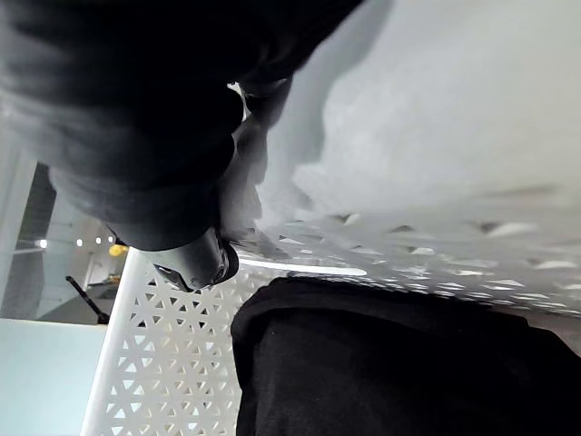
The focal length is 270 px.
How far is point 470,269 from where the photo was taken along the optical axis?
0.293 ft

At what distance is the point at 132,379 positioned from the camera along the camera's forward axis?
7.25 inches

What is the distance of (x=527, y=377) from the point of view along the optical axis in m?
0.13

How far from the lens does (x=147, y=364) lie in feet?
0.63

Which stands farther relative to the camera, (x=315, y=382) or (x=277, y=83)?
(x=315, y=382)

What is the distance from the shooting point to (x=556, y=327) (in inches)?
5.69

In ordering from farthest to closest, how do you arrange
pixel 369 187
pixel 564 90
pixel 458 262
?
pixel 458 262 > pixel 369 187 > pixel 564 90

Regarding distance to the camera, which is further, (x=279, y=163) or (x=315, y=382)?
(x=315, y=382)

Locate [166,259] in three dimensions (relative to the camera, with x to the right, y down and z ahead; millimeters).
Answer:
(-35, 9, 81)

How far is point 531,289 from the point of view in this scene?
93 mm

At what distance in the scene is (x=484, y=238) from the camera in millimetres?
60

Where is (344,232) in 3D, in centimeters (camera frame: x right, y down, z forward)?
(1.7, 0.1, 7.9)

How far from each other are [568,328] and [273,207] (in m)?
0.17

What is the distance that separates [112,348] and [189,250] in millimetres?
155

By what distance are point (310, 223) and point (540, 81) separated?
5.4cm

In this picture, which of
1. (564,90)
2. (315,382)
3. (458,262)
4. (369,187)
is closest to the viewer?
(564,90)

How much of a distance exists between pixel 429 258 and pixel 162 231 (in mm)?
76

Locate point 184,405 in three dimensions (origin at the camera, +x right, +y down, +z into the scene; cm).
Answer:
(-7.3, 13.1, 20.0)

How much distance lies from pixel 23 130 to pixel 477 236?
9.5 centimetres

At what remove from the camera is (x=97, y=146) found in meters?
0.05

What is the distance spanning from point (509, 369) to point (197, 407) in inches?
8.02

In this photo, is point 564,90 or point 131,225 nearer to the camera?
point 564,90

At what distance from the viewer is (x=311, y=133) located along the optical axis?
0.06m
